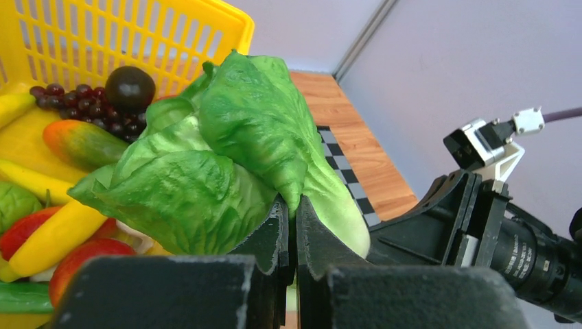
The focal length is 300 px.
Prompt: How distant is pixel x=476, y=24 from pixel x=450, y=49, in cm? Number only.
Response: 7.2

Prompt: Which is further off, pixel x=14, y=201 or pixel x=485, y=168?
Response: pixel x=14, y=201

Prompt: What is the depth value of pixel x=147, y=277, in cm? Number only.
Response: 3.3

